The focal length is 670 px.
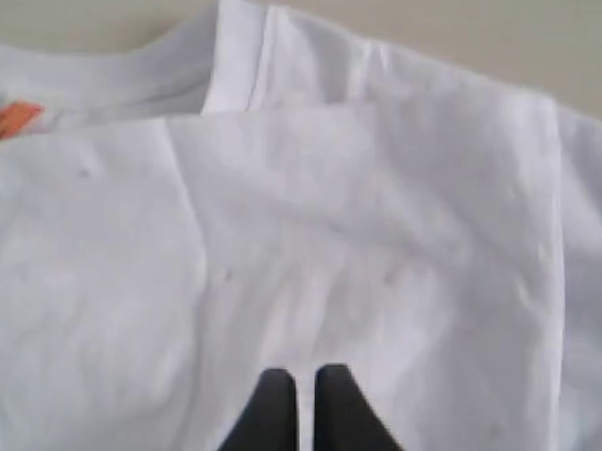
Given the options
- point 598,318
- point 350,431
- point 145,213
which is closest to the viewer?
point 350,431

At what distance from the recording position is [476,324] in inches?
8.04

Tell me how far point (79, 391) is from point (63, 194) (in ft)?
0.242

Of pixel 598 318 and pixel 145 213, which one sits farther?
pixel 145 213

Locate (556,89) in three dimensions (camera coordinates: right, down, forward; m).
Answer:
(0.081, -0.043, 0.215)

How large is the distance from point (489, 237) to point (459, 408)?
53 mm

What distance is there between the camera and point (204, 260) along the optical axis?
232 mm

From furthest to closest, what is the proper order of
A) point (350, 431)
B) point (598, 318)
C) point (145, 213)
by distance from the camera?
point (145, 213), point (598, 318), point (350, 431)

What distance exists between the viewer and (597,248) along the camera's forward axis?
20.0 centimetres

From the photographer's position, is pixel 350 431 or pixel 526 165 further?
pixel 526 165

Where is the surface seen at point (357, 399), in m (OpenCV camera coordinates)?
(0.009, 0.027, 0.102)

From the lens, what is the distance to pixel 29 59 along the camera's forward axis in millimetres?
284

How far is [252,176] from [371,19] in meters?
0.070

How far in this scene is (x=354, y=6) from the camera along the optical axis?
0.243 meters

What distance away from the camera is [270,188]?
0.234m

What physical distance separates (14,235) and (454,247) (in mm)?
168

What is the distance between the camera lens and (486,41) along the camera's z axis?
225 millimetres

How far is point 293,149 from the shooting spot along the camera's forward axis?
236mm

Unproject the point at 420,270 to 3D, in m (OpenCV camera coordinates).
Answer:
(0.038, 0.014, 0.214)

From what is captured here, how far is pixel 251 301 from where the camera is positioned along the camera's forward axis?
0.224m

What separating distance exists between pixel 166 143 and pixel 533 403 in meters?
0.151

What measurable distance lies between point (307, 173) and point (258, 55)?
0.047 meters
